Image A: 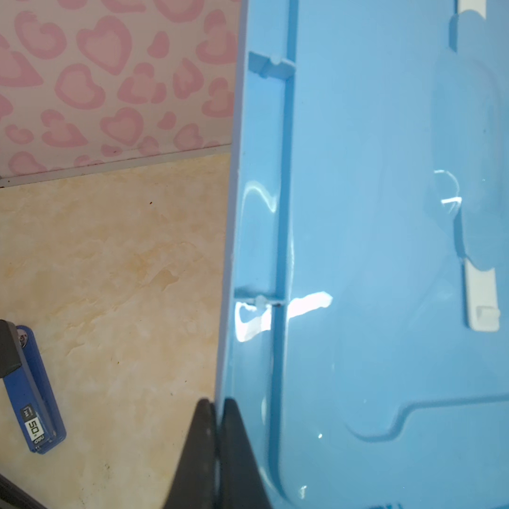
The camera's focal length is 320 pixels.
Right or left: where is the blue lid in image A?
right
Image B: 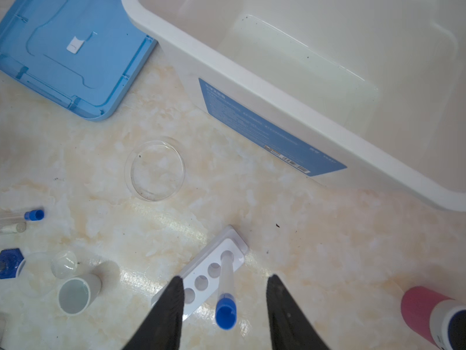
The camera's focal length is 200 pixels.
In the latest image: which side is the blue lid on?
left
